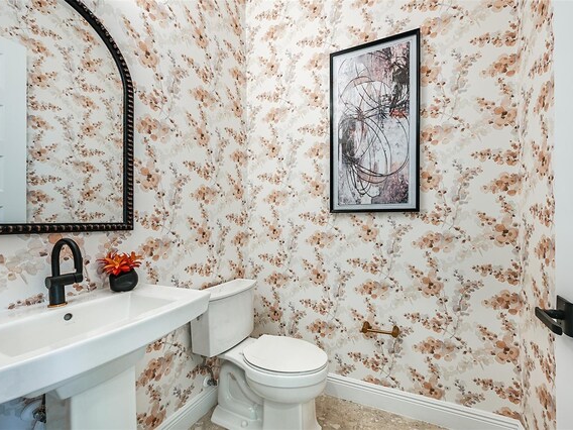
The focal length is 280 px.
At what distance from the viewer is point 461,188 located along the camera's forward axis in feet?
4.62

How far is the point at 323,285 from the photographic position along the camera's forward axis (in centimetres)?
178

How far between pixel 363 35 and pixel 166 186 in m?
1.43

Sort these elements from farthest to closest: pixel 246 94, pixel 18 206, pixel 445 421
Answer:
pixel 246 94
pixel 445 421
pixel 18 206

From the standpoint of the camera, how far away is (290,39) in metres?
1.89

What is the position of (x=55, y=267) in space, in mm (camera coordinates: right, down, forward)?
(-764, 176, 963)

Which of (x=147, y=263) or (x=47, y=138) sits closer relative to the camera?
(x=47, y=138)

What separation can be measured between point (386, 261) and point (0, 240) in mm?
1639

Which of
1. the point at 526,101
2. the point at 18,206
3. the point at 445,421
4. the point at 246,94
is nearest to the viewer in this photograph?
the point at 18,206

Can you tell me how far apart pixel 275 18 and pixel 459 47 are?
1211 millimetres

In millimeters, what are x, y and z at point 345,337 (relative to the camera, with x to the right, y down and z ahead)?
(370, 760, 1711)

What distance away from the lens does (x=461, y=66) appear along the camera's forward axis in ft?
4.60

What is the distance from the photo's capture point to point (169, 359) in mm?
1449

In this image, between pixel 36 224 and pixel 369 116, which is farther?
pixel 369 116

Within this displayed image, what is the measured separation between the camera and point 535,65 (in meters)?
1.09

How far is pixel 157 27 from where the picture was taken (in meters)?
1.43

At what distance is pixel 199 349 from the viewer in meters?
1.52

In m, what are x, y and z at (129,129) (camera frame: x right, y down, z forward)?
(-0.70, -0.38, 1.28)

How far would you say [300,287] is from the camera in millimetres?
1860

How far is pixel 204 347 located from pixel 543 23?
2.05m

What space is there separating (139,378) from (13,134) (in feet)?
3.54

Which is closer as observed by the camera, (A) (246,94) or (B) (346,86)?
(B) (346,86)

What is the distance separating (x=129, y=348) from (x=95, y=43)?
3.93 ft
